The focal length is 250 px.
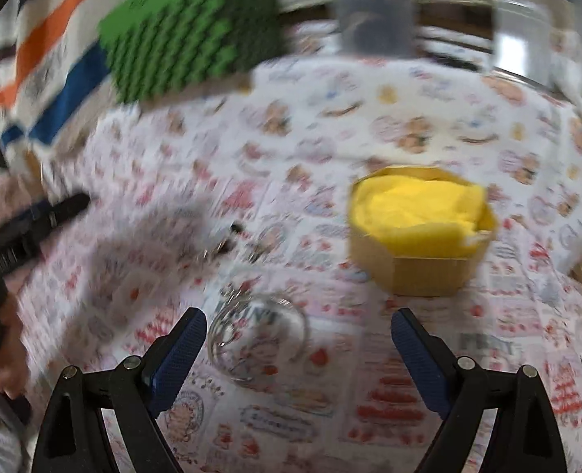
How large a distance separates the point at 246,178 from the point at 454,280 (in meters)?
0.241

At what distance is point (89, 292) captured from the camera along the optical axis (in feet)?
0.654

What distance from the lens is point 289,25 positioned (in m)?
0.234

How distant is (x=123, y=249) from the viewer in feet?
0.793

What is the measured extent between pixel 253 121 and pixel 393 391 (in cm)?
25.6

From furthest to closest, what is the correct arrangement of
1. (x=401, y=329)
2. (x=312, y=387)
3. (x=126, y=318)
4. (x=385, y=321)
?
(x=126, y=318) > (x=385, y=321) > (x=312, y=387) > (x=401, y=329)

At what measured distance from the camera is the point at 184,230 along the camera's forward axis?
0.256 metres

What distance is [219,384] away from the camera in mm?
134

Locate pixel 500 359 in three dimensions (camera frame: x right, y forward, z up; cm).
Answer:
(13.3, 10.4, -7.8)

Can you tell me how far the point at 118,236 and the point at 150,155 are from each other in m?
0.125

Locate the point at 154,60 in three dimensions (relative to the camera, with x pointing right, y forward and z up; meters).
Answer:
(-0.138, 0.178, 0.176)

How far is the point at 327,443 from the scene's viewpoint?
0.333 ft

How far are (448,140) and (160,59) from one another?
28.6cm

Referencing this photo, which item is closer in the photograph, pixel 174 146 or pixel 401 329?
pixel 401 329

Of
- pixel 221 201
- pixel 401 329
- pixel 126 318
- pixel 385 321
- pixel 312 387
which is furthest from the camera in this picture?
pixel 221 201

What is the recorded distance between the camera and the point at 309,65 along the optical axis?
0.593 ft

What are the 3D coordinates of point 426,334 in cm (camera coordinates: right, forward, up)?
(5.0, 7.9, -3.7)

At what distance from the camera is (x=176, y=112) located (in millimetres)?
248

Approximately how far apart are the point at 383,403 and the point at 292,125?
237 millimetres

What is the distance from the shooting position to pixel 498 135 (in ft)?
0.511

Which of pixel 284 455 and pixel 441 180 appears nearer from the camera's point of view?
pixel 284 455

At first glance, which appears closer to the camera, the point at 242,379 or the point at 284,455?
the point at 284,455

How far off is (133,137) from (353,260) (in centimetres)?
33.6
